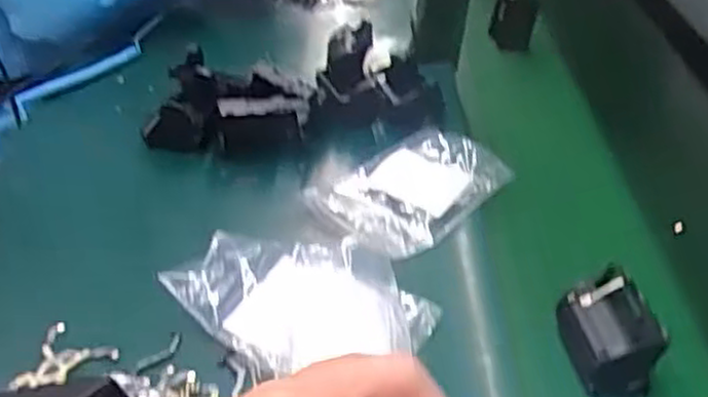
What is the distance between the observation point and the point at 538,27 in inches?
34.77

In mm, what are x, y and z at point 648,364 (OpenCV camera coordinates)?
(167, 94, 430)

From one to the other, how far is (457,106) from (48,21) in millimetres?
412

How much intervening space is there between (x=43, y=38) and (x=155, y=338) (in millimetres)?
469

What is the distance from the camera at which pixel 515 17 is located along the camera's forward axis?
0.880 metres

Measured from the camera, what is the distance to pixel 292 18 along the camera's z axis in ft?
2.980

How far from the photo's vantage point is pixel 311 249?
450mm

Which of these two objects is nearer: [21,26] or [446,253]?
[446,253]

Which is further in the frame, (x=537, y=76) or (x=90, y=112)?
(x=537, y=76)

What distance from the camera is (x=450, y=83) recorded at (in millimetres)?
771

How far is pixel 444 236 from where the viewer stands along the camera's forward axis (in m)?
0.539

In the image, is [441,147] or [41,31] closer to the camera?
[441,147]

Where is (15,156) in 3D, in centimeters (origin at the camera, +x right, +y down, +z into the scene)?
(-27.4, -3.4, 64.9)

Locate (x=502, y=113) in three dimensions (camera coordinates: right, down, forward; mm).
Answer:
(153, -87, 784)

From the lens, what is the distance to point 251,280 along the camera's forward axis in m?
0.466

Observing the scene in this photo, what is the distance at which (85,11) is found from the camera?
0.758 metres

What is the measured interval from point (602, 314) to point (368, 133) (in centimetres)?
29.3

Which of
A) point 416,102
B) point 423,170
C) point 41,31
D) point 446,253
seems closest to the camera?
point 446,253

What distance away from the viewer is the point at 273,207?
55.9 cm

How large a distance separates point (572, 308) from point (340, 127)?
0.933ft

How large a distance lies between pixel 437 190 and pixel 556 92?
29.1 cm

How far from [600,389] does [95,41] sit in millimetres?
607

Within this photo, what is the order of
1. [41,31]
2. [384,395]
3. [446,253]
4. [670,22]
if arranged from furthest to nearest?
[670,22] > [41,31] > [446,253] > [384,395]
